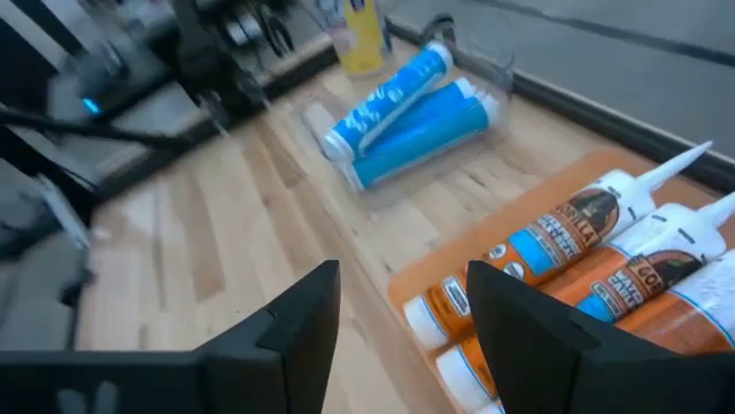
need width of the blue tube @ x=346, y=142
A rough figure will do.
About 45 mm

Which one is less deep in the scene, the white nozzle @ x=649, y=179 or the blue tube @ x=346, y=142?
The white nozzle

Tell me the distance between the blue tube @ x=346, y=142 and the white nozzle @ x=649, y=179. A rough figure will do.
About 310 mm

